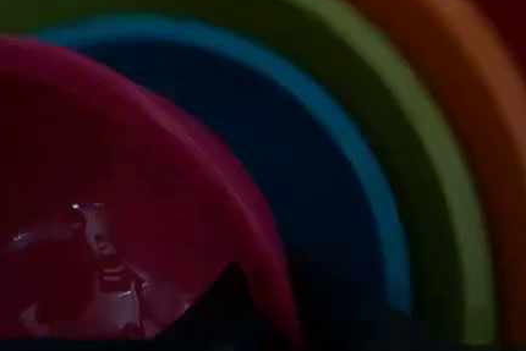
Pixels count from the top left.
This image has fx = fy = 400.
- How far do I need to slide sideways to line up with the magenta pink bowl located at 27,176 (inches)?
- 2.9 inches to the left.
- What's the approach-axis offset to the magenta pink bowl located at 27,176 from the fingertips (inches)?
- Approx. 0.8 inches.
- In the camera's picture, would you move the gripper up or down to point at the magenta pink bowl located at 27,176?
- Up.
